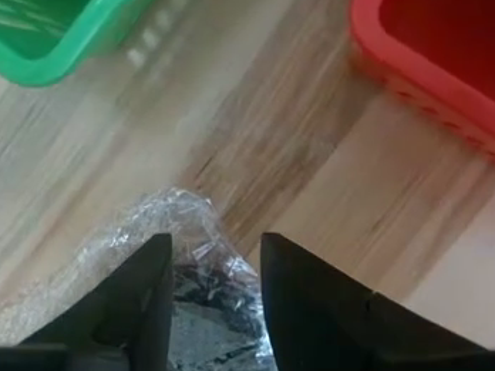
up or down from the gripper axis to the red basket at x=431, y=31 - up
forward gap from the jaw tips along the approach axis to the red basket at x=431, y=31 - 3.8 centimetres
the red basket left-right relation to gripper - right
